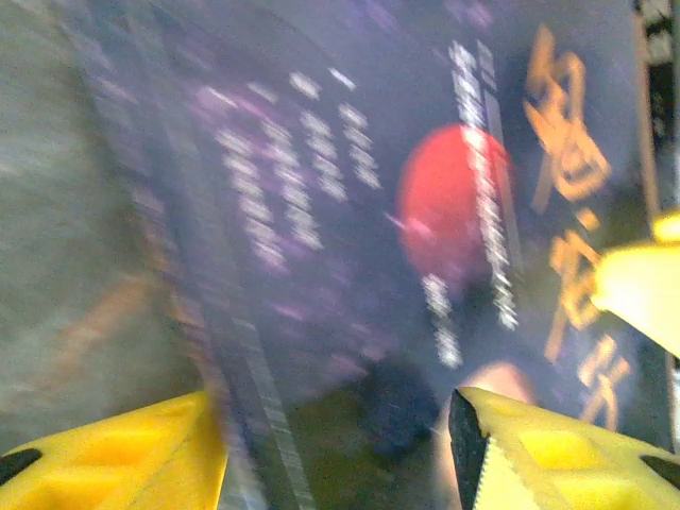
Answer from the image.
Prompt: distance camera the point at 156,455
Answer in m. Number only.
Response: 0.065

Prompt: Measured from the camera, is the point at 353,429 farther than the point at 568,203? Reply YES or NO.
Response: NO

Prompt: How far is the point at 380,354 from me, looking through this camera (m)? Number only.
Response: 0.101

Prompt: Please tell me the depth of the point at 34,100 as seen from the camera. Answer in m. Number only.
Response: 0.076

